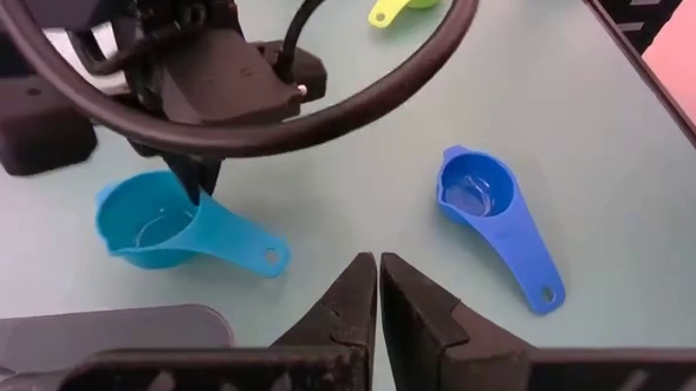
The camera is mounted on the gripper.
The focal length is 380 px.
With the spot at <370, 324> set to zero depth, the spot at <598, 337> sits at 19.0 cm.
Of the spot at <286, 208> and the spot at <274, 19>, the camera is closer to the spot at <286, 208>.
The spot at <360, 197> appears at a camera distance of 32.4 cm.
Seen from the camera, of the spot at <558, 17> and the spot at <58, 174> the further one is the spot at <558, 17>.
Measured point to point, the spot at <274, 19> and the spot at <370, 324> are 48.3 cm apart.
